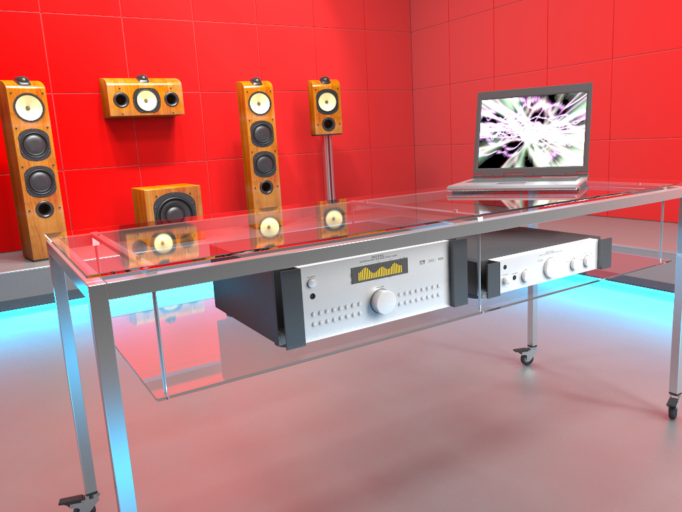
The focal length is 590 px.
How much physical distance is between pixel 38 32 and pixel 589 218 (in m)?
3.76

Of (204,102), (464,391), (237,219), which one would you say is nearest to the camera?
(237,219)

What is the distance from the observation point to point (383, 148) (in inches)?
209

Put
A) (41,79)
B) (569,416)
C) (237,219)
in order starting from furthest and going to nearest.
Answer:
(41,79), (569,416), (237,219)

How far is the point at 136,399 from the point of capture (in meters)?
2.08

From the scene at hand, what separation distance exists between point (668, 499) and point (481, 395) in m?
0.67

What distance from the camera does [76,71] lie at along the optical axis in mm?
3923

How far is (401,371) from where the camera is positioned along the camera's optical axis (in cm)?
219

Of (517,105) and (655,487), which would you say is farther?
(517,105)

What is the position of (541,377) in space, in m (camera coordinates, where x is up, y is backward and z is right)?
(-0.42, -2.07, 0.70)

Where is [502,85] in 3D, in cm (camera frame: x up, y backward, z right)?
(130, -449, 123)

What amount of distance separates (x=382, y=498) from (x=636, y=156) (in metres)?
3.08

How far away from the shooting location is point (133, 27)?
4071mm

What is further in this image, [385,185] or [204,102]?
[385,185]

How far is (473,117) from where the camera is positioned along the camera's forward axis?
15.7 feet

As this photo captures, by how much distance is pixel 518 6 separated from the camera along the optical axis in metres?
4.26

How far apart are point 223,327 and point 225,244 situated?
0.29m

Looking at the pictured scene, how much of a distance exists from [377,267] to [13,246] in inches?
139

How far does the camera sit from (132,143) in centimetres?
417

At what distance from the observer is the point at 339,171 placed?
5096 millimetres

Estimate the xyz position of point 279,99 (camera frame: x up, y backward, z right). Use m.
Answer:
(1.25, -4.71, -0.49)

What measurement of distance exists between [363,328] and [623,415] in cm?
107

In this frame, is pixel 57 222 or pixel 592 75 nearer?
pixel 57 222
